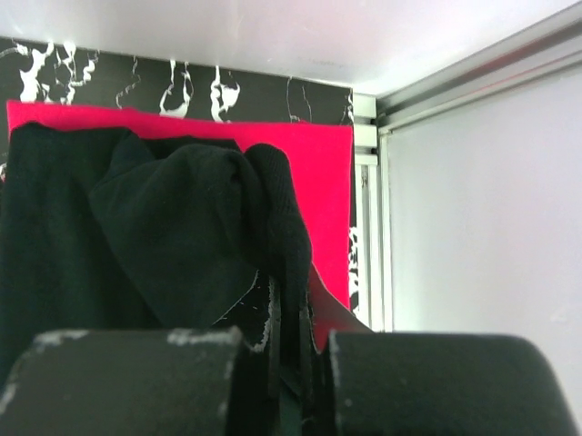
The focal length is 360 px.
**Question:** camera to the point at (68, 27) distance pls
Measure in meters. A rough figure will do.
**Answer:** It's about 0.22 meters away.

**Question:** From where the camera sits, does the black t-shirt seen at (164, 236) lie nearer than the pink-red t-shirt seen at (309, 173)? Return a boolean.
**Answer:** True

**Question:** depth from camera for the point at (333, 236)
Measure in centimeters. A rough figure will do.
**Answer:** 30 centimeters.

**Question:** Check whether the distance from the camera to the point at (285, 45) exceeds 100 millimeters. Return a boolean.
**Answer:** True

